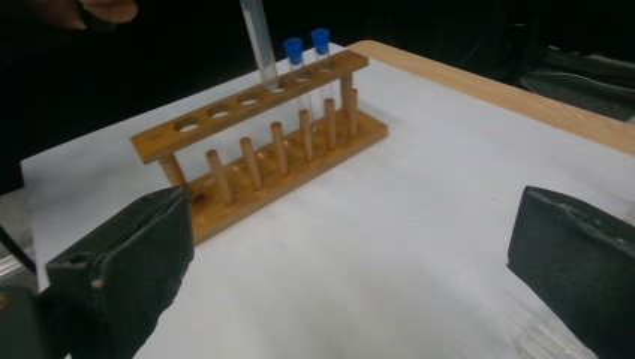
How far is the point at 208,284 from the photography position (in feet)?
0.841

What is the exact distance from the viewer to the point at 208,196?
1.011 feet

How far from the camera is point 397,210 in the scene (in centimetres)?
29.7

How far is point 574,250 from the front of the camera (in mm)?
69

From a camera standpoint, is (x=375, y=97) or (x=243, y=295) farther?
(x=375, y=97)

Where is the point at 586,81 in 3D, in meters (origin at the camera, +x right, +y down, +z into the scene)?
(1.323, -0.480, 1.587)

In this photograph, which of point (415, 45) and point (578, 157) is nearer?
point (578, 157)

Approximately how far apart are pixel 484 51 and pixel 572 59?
751 mm

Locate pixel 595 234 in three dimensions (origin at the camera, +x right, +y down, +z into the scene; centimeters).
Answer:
(5.6, 1.1, 6.5)

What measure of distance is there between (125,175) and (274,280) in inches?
9.15

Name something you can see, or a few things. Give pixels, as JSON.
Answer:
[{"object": "brown wooden rack", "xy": [247, 118]}]

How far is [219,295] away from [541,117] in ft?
1.420

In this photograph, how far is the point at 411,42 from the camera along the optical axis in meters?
1.505

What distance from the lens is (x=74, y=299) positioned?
56 millimetres

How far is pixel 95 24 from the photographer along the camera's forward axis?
26.6cm

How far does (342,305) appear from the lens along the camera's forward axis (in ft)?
0.770

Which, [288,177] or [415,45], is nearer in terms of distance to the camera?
[288,177]

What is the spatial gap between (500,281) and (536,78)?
182.5cm
